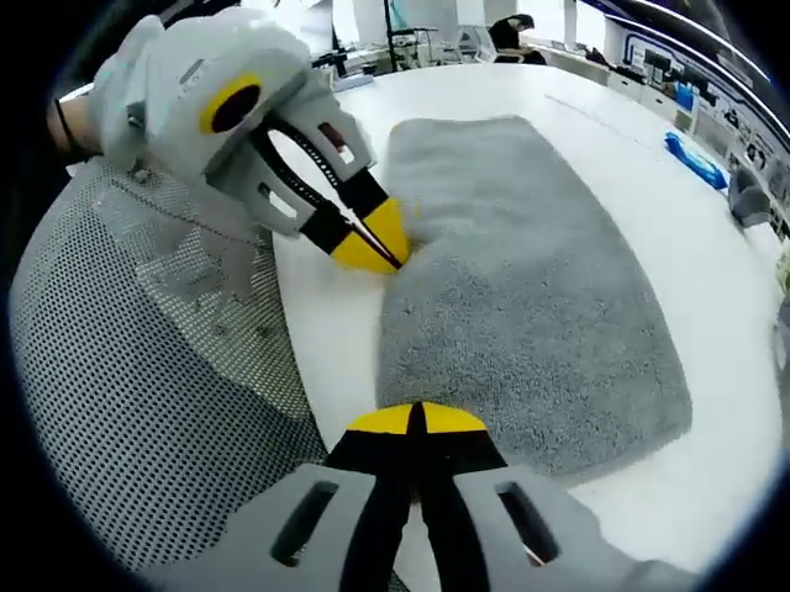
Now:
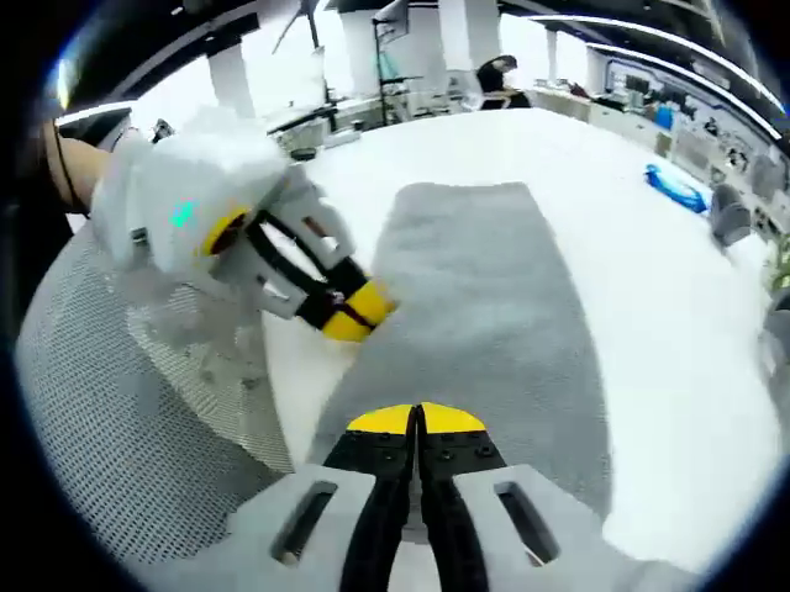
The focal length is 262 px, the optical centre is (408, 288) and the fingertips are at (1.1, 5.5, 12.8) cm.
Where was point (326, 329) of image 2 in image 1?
[337, 254]
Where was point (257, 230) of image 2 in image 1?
[264, 137]
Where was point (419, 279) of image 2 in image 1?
[435, 206]
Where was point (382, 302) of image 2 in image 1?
[401, 226]
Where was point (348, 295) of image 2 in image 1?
[364, 215]
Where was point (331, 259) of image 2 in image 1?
[347, 170]
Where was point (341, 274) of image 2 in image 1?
[357, 188]
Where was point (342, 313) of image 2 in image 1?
[356, 236]
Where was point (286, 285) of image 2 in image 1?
[293, 197]
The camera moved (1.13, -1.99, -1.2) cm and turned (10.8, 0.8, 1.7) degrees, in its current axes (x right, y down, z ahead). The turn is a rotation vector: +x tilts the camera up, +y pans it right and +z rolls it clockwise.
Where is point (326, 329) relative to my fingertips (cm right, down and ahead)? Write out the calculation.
In image 1: (337, 254)
Lens distortion: too large to triangulate
Estimated depth ~ 17.0 cm
Right of the camera ~ -5.6 cm
Down from the camera ~ 2.8 cm
From the fingertips = (right, down, depth) - fingertips = (-5.6, 2.8, 17.0) - (1.1, 5.5, 12.8) = (-6.7, -2.7, 4.2) cm
If I closed now, would that point be between the fingertips? no
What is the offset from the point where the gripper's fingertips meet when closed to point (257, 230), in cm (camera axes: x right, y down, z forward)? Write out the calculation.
In image 1: (264, 137)
Lens distortion: too large to triangulate
Estimated depth ~ 14.3 cm
Right of the camera ~ -9.6 cm
Down from the camera ~ -3.7 cm
From the fingertips = (right, down, depth) - fingertips = (-9.6, -3.7, 14.3) - (1.1, 5.5, 12.8) = (-10.7, -9.2, 1.5) cm
If I closed now, would that point be between the fingertips? no
